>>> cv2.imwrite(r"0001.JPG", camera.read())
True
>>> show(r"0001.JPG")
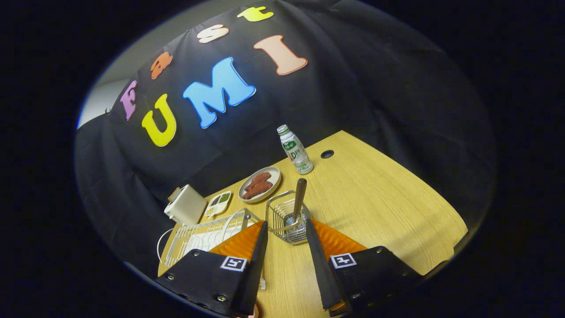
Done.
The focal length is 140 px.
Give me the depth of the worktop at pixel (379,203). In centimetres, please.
25.3cm

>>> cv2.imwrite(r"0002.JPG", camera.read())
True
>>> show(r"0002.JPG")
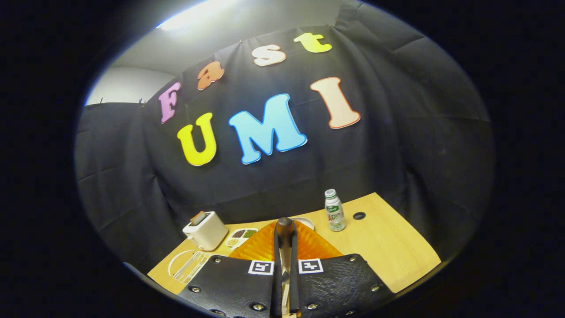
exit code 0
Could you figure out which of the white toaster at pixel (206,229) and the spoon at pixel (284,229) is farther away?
the white toaster

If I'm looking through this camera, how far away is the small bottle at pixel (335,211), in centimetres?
44.7cm

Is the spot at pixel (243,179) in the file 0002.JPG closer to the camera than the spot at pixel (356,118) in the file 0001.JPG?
no

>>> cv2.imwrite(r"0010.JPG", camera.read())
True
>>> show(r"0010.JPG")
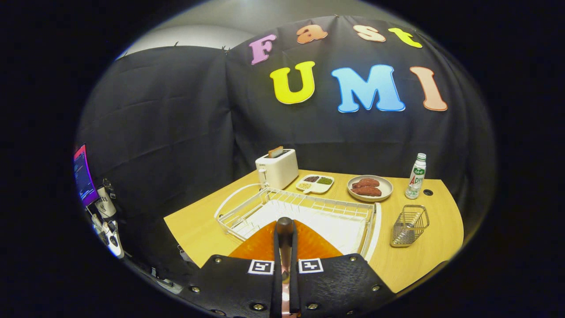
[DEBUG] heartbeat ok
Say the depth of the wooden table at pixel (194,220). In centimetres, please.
44.7cm

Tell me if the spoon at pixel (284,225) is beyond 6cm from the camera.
yes

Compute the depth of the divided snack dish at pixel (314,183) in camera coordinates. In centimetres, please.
66.9cm

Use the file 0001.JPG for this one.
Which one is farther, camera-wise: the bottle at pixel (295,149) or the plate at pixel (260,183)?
the plate

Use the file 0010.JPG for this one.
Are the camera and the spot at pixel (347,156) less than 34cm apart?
no

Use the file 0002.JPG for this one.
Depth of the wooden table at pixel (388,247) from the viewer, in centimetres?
28.2cm

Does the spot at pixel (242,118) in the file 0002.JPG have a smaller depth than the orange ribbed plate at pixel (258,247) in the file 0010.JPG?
no

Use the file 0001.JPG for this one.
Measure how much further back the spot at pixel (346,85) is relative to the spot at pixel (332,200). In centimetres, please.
22.8cm

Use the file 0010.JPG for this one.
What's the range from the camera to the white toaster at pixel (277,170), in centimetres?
62.7cm

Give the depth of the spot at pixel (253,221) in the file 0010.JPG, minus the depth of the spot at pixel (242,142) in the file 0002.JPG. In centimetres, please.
-31.2cm

